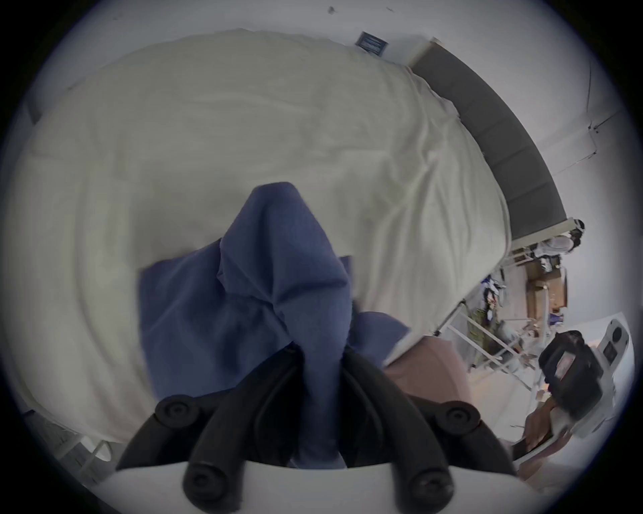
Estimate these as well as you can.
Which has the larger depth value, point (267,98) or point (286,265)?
Point (267,98).
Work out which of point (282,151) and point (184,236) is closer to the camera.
Point (184,236).
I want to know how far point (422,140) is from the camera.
~35.2 cm.
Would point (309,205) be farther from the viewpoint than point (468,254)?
No.
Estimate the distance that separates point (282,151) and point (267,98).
~12.6 cm.
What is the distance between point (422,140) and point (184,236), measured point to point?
~49.3 cm.
